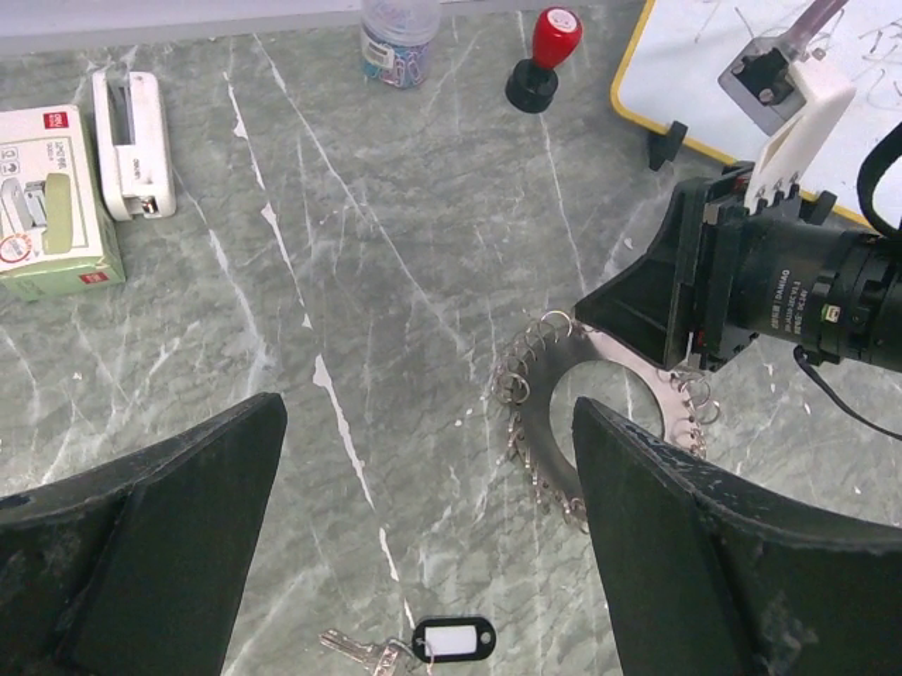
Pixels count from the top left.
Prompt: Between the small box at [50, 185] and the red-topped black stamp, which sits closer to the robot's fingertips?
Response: the small box

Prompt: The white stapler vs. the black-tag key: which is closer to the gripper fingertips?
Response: the black-tag key

